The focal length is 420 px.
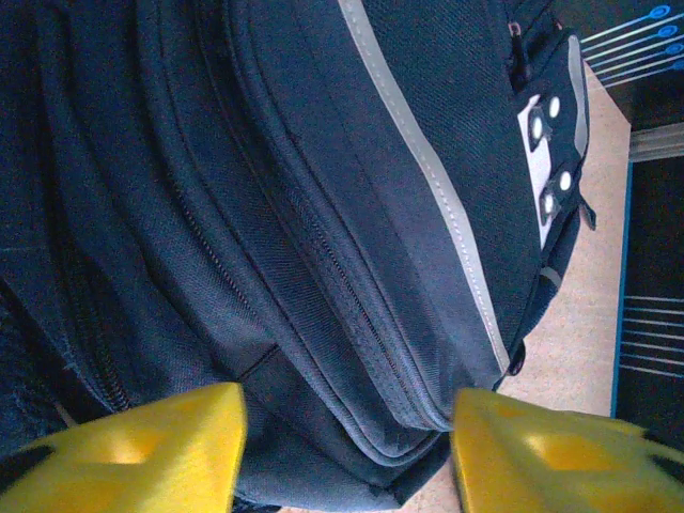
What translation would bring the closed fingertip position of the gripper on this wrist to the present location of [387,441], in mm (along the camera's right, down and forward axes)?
(18, 46, 86)

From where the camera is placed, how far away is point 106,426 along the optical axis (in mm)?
69

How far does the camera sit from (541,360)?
1.477ft

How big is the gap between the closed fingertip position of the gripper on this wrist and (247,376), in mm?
69

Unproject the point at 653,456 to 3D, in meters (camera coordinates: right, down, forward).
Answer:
(0.047, 0.030, 0.062)

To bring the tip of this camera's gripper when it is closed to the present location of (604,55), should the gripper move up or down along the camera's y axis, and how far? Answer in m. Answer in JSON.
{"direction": "up", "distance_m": 0.290}

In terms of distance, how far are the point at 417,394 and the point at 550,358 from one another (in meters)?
0.36

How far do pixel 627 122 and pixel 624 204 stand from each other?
13.4 centimetres

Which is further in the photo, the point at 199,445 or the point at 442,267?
the point at 442,267

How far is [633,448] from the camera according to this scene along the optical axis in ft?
0.21

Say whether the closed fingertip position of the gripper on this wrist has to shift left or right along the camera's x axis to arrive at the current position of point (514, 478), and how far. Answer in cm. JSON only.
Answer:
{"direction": "right", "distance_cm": 2.4}

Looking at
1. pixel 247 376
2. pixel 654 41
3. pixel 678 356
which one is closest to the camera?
pixel 247 376

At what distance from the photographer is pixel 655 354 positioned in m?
0.63

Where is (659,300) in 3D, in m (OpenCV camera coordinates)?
(0.493, 0.070, 0.637)

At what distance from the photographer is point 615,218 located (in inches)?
24.23

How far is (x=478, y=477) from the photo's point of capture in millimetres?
76

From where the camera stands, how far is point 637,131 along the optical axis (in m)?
0.67

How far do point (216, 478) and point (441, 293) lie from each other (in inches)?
4.88

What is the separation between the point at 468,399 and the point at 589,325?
55.8 centimetres

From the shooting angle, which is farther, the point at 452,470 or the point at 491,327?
the point at 452,470

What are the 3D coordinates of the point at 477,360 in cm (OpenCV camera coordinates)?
(6.6, 5.1, 20.3)

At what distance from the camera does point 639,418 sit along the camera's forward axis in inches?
24.50

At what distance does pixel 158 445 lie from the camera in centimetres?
6.9

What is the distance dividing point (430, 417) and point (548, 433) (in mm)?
122

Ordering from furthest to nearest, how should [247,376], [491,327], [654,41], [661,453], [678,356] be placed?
[678,356] → [654,41] → [491,327] → [247,376] → [661,453]

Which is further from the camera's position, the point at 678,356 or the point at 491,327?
the point at 678,356
